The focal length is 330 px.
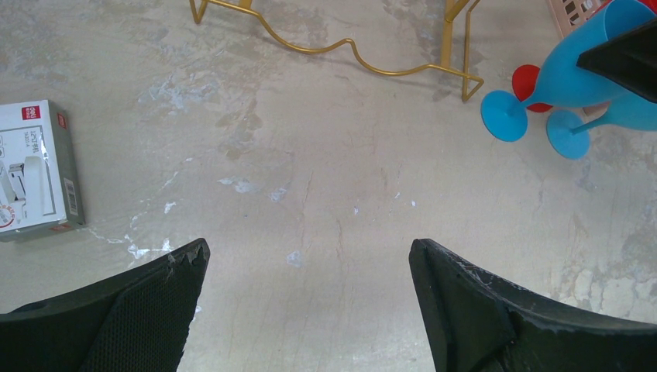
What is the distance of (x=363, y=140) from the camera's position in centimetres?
39.1

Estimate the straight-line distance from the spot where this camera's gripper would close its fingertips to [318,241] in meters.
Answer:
0.21

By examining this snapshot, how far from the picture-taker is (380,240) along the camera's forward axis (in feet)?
1.21

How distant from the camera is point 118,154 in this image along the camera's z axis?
1.058ft

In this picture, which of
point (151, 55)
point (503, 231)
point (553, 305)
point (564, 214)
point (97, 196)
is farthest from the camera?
point (564, 214)

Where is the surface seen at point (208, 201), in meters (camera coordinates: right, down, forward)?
(-0.125, 0.013, 0.334)

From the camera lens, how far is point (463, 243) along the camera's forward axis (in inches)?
15.51

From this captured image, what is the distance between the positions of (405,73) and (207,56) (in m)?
0.23

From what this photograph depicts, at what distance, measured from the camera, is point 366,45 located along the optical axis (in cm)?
42.2

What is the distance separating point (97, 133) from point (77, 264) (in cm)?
12.5

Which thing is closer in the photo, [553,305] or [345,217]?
[553,305]

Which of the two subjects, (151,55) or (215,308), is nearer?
(215,308)

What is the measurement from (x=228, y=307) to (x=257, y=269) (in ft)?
0.14

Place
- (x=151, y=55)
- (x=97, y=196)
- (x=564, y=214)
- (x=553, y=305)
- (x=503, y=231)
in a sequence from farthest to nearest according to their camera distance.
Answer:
(x=564, y=214)
(x=503, y=231)
(x=151, y=55)
(x=97, y=196)
(x=553, y=305)

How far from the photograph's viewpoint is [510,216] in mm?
419

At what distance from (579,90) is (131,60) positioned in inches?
17.84

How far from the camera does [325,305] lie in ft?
1.12

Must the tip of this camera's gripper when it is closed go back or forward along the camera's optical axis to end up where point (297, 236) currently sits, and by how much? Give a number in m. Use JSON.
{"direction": "forward", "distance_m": 0.200}

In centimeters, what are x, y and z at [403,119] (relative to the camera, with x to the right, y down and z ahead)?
(8.6, -8.6, 41.1)

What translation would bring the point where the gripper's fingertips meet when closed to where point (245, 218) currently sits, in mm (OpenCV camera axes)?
(-81, 5, 191)

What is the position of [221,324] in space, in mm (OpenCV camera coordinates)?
(-105, 128, 313)

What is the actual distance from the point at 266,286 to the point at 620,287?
461mm

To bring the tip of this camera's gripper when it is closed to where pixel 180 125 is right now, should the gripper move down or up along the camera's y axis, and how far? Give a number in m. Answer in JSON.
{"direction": "up", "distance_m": 0.090}

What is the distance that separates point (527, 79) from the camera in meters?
0.47

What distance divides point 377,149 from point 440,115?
0.10m

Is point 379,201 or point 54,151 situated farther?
point 379,201

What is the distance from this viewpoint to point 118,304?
8.4 cm
